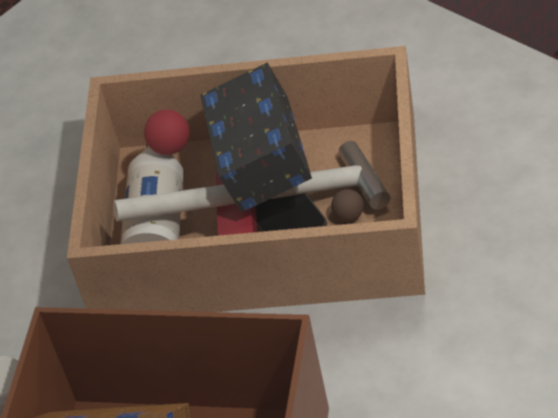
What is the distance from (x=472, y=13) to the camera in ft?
9.212

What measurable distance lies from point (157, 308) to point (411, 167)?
1.126ft

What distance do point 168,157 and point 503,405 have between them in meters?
0.532

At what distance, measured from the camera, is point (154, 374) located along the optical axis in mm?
1796

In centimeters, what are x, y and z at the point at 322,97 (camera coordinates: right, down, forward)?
(5.5, -14.1, 205.7)

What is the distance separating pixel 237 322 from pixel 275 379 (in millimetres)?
103

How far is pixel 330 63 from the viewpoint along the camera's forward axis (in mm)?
2012

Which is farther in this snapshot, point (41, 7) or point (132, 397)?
point (41, 7)

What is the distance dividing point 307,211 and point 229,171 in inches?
5.31

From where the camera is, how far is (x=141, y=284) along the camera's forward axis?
1887 mm

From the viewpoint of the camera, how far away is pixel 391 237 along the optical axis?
71.64 inches

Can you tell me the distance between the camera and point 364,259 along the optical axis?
1.849 metres

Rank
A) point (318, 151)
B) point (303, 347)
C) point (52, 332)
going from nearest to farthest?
point (303, 347) < point (52, 332) < point (318, 151)

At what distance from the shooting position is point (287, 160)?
1885 mm

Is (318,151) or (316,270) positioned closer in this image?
(316,270)

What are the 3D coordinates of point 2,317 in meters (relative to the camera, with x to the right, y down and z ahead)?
(-0.336, 0.132, 1.967)

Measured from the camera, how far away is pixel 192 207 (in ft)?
6.345
